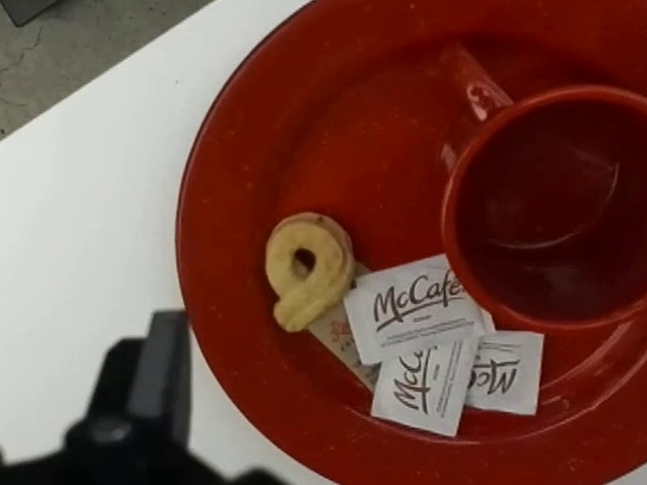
Q1. the depth at the plate @ (473,474)? Roughly is fine. Tell me briefly.
A1. The estimated depth of the plate @ (473,474) from the camera is 448 millimetres.

Q2. what depth is the cup @ (578,207) at
Roughly is fine. Tell me briefly.
A2. The z-distance from the camera to the cup @ (578,207) is 413 millimetres.

Q3. Where along the depth axis is the point at (195,363), counting from the camera? Roughly is fine. Tell me briefly.
A3. The distance between the lens and the point at (195,363) is 453 millimetres.

